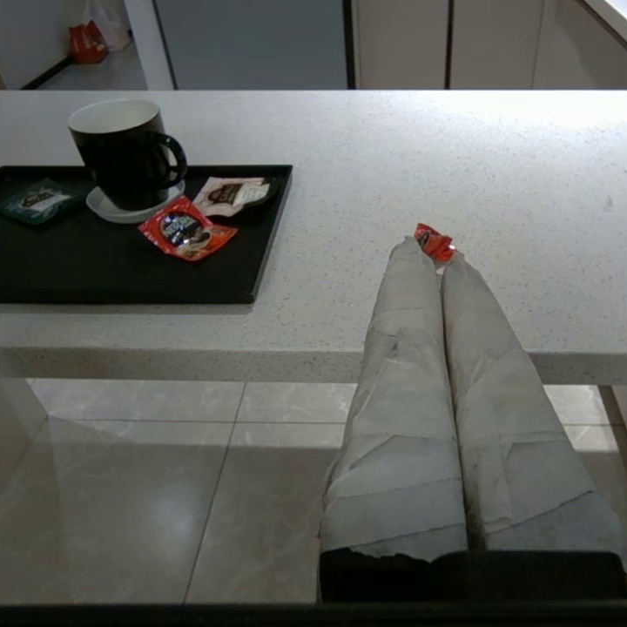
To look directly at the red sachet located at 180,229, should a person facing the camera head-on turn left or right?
right

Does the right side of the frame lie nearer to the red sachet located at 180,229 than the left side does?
no

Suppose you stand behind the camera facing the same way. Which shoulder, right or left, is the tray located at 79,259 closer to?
left

